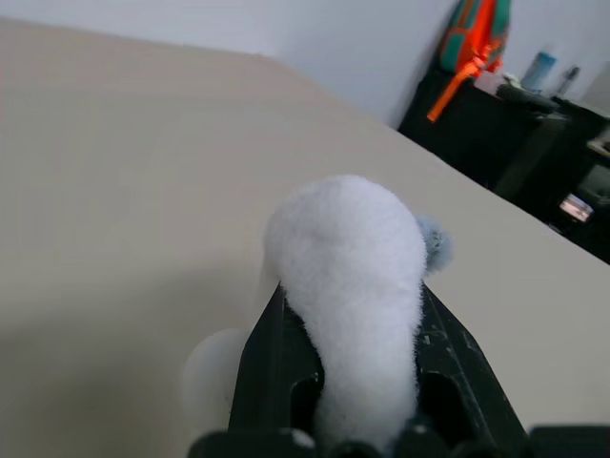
Question: How do the surface at column 294, row 264 and the surface at column 517, row 176 compare, which is closer to the camera? Tell me briefly.
Answer: The surface at column 294, row 264, it seems.

Question: The surface at column 423, row 48 and the surface at column 256, row 346: which of them is farther from the lens? Tell me briefly.
Answer: The surface at column 423, row 48.

Question: What's the distance from my viewpoint to the surface at column 418, row 318? Tell me briefly.
Answer: 6.7 centimeters, roughly.

